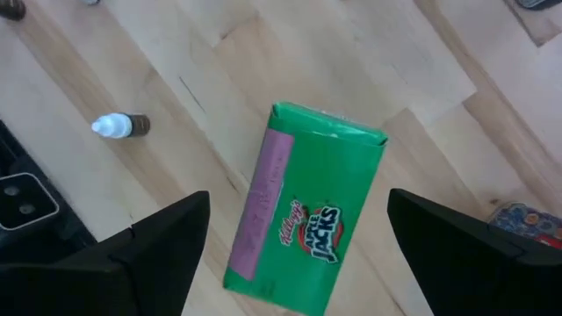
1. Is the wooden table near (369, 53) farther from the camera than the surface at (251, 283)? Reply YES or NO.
YES
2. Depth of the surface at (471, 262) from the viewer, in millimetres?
Approximately 69 millimetres
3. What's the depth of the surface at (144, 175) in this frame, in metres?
Approximately 0.239 metres
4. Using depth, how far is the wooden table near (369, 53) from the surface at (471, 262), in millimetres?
Approximately 170 millimetres
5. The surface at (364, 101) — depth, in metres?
Approximately 0.208 metres
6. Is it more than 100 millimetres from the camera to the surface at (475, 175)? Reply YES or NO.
YES
